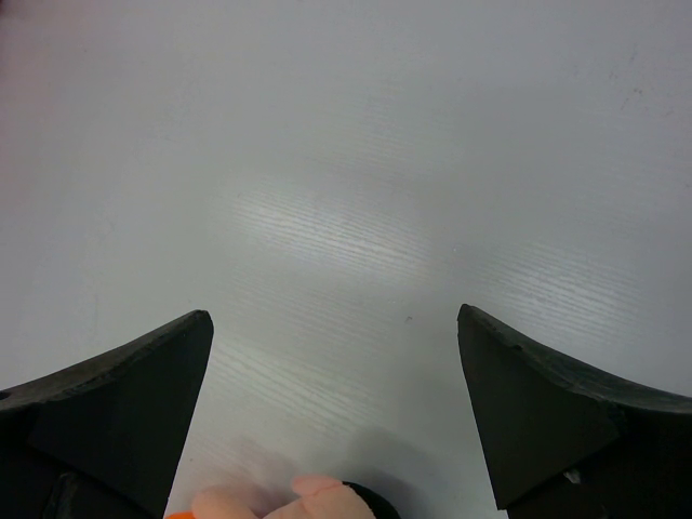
Which has the larger distance to the camera, pixel column 373, row 152 or pixel column 102, row 64? Pixel column 102, row 64.
Who's closer to the camera, pixel column 25, row 81 or pixel column 398, row 388? Pixel column 398, row 388.
What distance is pixel column 501, row 237 from the camera at in centimetres? About 27.3 centimetres.
Find the depth of pixel column 320, row 94. Answer in centimetres. About 32.7 centimetres.
